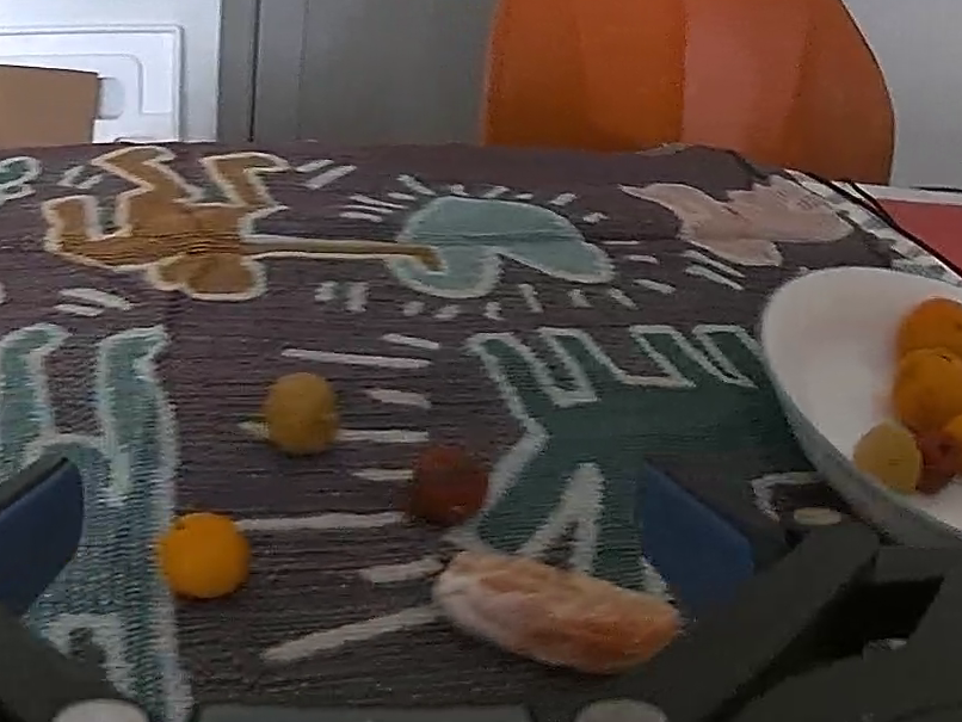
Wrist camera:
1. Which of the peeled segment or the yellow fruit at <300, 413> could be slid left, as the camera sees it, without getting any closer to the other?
the yellow fruit
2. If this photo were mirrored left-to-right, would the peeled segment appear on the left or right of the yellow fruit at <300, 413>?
left
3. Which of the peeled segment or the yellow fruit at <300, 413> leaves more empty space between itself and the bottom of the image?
the yellow fruit
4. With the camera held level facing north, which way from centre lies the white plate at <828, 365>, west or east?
east
